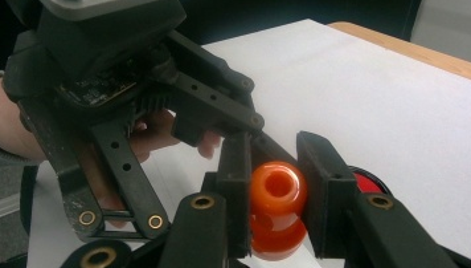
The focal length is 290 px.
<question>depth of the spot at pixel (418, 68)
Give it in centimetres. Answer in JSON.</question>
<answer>{"answer_cm": 39.2}</answer>
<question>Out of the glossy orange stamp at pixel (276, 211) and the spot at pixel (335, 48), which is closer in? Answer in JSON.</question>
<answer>{"answer": "glossy orange stamp at pixel (276, 211)"}</answer>
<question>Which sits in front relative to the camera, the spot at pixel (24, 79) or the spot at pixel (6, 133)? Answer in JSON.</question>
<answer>{"answer": "spot at pixel (24, 79)"}</answer>
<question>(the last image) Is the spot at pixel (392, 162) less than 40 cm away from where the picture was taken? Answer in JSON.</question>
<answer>{"answer": true}</answer>
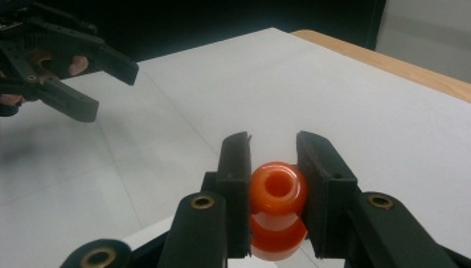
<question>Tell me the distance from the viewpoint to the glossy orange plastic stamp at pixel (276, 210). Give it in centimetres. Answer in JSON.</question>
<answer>{"answer_cm": 8.6}</answer>
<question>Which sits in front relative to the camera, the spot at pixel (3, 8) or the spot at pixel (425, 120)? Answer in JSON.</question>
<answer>{"answer": "spot at pixel (3, 8)"}</answer>
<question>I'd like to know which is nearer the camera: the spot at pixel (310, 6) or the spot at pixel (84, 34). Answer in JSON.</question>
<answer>{"answer": "spot at pixel (84, 34)"}</answer>
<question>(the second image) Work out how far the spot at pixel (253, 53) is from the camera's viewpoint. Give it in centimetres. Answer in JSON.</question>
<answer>{"answer_cm": 50.4}</answer>
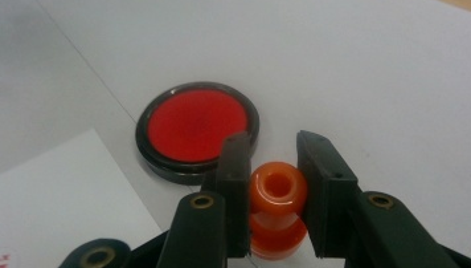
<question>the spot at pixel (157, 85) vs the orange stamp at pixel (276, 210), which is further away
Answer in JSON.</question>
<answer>{"answer": "spot at pixel (157, 85)"}</answer>
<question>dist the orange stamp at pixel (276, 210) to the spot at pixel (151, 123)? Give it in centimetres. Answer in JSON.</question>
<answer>{"answer_cm": 10.1}</answer>
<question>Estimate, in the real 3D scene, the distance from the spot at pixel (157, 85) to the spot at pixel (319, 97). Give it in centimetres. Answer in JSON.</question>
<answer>{"answer_cm": 11.2}</answer>
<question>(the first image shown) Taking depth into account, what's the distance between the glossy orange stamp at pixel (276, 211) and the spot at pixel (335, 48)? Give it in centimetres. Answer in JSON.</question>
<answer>{"answer_cm": 43.9}</answer>
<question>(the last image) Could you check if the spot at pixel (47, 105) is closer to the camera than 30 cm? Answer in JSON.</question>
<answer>{"answer": true}</answer>
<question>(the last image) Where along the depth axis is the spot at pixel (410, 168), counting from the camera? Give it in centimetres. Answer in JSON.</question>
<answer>{"answer_cm": 14.7}</answer>
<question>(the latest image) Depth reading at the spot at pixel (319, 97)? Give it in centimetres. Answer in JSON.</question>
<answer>{"answer_cm": 18.7}</answer>
